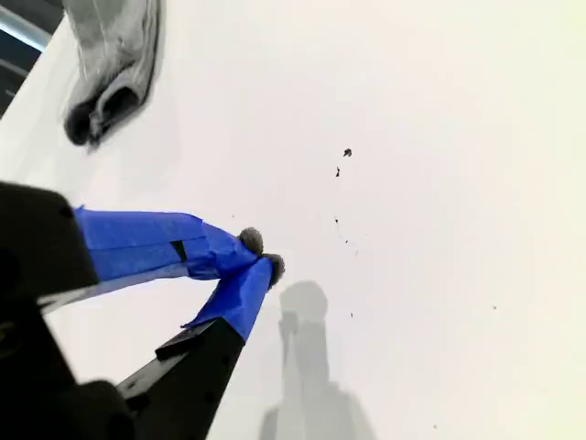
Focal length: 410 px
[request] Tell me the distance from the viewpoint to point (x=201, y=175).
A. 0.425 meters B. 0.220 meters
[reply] B
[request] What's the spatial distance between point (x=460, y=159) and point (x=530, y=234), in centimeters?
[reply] 3.2 centimeters.
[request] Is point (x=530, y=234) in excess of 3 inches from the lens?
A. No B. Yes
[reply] B
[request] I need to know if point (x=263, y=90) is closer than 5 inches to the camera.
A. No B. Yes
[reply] A
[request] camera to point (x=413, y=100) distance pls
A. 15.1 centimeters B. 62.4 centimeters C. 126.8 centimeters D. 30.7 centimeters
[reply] A
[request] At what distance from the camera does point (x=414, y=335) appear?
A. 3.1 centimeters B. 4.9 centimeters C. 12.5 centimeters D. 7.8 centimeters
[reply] C
